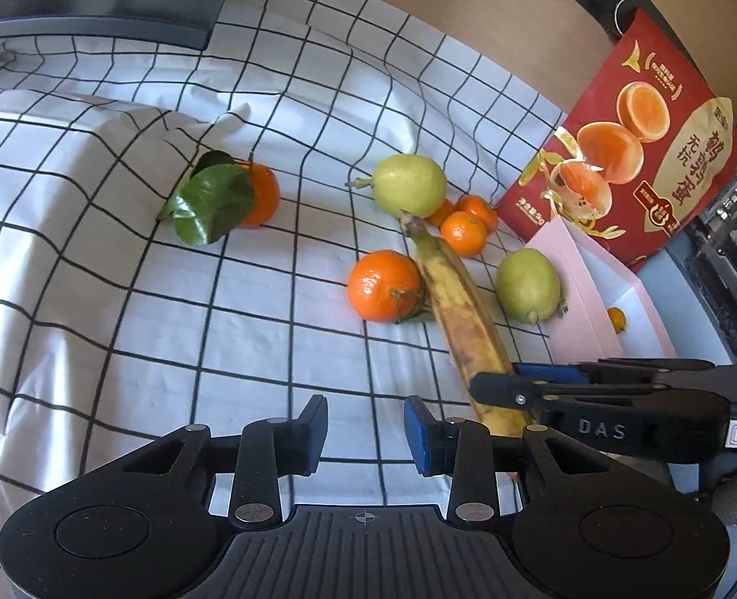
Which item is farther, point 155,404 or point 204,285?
point 204,285

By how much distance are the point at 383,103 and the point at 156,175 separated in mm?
221

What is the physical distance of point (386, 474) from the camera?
6.95 inches

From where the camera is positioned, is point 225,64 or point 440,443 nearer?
point 440,443

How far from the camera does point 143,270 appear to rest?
0.183 metres

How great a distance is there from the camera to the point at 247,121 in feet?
0.940

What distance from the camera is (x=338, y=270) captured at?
255mm

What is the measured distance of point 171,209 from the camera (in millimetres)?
197

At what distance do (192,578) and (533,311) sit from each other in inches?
11.72

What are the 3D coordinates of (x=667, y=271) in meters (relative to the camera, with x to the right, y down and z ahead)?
(0.455, -0.048, 0.435)

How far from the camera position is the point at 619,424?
0.353 ft

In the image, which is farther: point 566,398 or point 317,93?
point 317,93

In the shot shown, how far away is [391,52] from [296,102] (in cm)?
13.3

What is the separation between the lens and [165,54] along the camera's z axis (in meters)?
0.259

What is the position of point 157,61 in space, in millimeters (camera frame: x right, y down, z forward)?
(-197, -228, 260)

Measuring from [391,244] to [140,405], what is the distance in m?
0.222

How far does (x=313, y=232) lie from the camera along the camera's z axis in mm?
268

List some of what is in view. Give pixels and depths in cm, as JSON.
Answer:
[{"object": "checked cloth", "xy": [113, 303], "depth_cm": 16.1}, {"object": "red box", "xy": [632, 148], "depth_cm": 32.6}]
